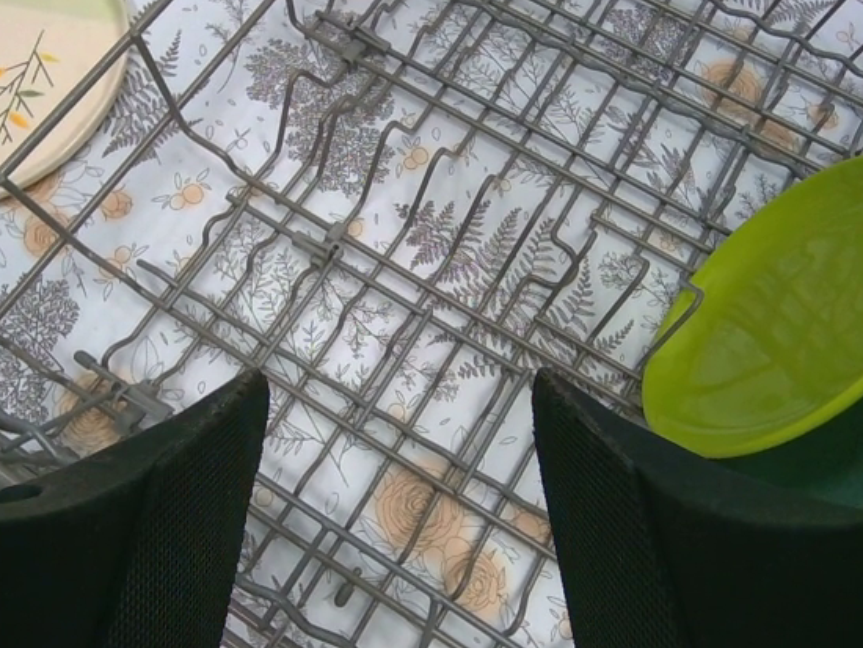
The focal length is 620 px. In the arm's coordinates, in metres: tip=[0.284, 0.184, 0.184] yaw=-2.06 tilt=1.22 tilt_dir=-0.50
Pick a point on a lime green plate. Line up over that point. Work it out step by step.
Lime green plate: at (780, 313)
Where the gripper would land: (392, 454)
Gap right in the image: about 0.172 m
Gap up in the image: about 0.056 m
Image right, in the arm's axes = (cos(yaw), sin(yaw)) = (cos(-2.06), sin(-2.06)) = (-0.470, -0.883)
Image up, in the arm's axes = (-sin(yaw), cos(yaw)) = (0.883, -0.470)
Move = gap right * image right + gap up * image up = 0.172 * (-0.470, -0.883) + 0.056 * (0.883, -0.470) = (-0.031, -0.178) m
Goal = tip + move = (0.284, 0.184) + (-0.031, -0.178) = (0.253, 0.006) m
Length of the move = sqrt((-0.031)^2 + (-0.178)^2) = 0.181 m
Already lined up (within 0.02 m)? 0.181 >= 0.02, so no
